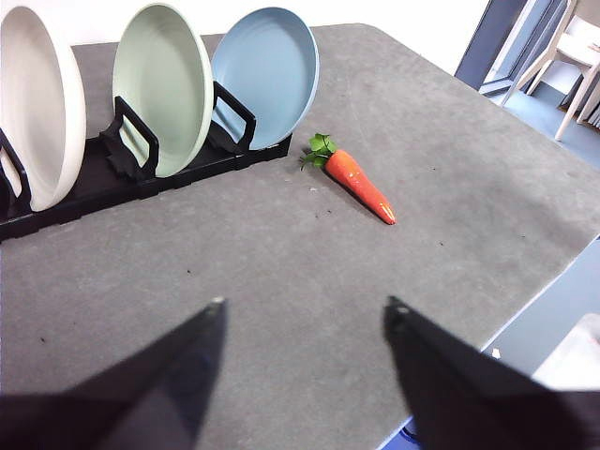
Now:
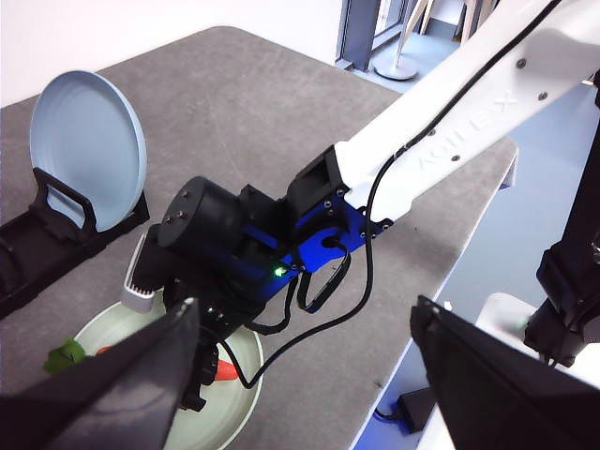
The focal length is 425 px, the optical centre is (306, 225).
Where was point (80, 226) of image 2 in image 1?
[235, 140]
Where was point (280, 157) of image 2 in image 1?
[405, 141]
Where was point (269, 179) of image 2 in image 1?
[392, 156]
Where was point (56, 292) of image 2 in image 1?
[205, 186]
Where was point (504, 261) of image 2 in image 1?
[563, 327]
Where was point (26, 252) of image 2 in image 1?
hidden
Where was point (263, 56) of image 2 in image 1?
[400, 58]
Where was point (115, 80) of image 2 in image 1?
hidden
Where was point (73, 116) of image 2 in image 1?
[256, 49]
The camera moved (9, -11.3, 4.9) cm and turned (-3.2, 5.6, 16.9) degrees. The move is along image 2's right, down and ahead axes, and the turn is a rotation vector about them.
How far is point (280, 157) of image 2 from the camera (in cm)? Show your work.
Same point in image 1: (405, 141)
Lens distortion: small
Corrected for the turn = (405, 141) rotated by (3.2, -5.6, -16.9) degrees = (332, 99)
Shift in y = 99 - 157 = -58 px
Pixels from centre = 99 - 225 = -126 px
Depth = (focal length * move down - pixels from centre * move ahead) / shift = (425 * (-11.3) - (-126) * 4.9) / (-58) = (-4802.5 - (-617.4)) / (-58) = -4185.1 / (-58) = 72.2 cm
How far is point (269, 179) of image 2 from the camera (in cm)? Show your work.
Same point in image 1: (392, 156)
Lens distortion: small
Corrected for the turn = (392, 156) rotated by (3.2, -5.6, -16.9) degrees = (324, 117)
Shift in y = 117 - 179 = -62 px
Pixels from centre = 117 - 225 = -108 px
Depth = (focal length * move down - pixels from centre * move ahead) / shift = (425 * (-11.3) - (-108) * 4.9) / (-62) = (-4802.5 - (-529.2)) / (-62) = -4273.3 / (-62) = 68.9 cm
